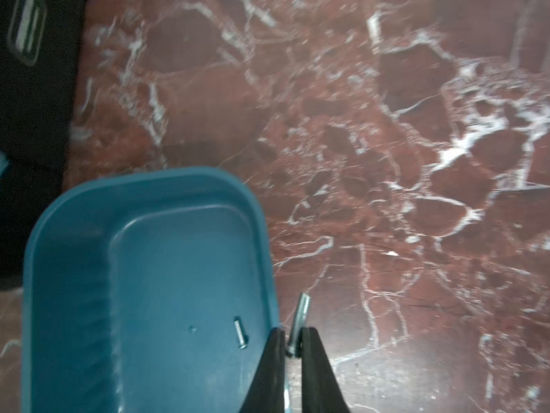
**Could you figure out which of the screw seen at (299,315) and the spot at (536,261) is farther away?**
The spot at (536,261)

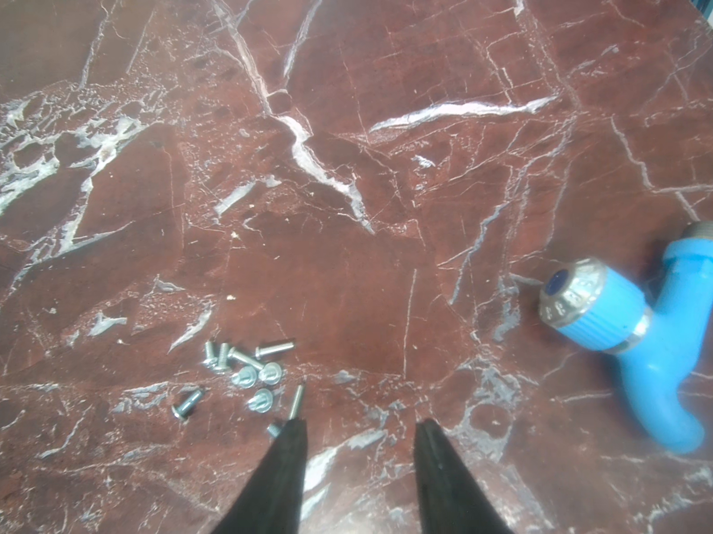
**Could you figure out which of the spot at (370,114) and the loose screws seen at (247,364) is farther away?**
The spot at (370,114)

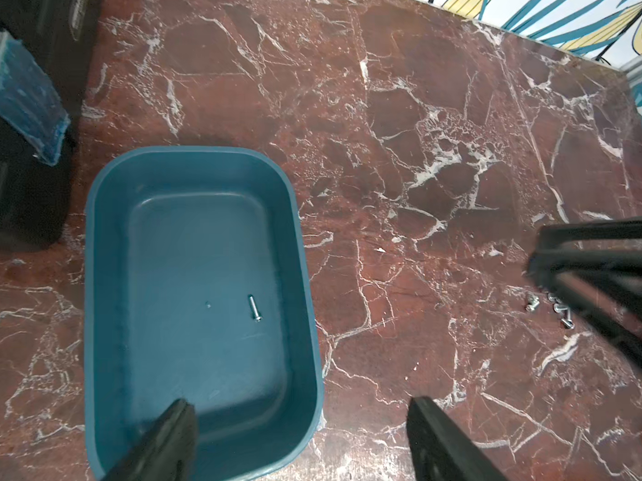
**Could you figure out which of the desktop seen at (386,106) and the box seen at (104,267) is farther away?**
The desktop

